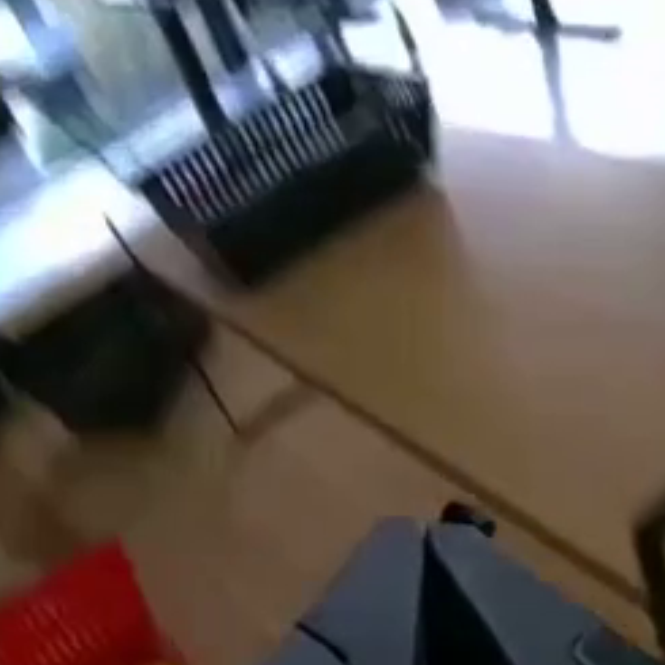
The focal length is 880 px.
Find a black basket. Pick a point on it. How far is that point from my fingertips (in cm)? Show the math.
Where the fingertips would meet: pixel (424, 549), depth ≈ 10.9 cm
Black basket: pixel (283, 177), depth ≈ 48.0 cm
Ahead = object depth - fingertip depth = 48.0 - 10.9 = 37.1 cm
Right of the fingertips ≈ -4.1 cm
Down from the fingertips ≈ -13.9 cm
Total distance = √(ahead² + right² + down²) = √(37.1² + (-4.1)² + (-13.9)²) = 39.8 cm
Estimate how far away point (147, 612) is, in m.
0.51
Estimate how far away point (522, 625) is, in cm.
7.4
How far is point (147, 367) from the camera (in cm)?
69.3
